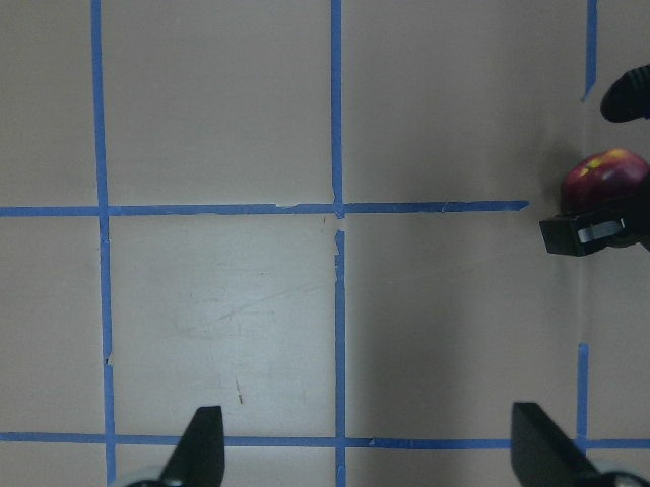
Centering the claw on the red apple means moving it 22 centimetres right and 9 centimetres up.
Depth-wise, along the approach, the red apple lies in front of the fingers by 24 centimetres.
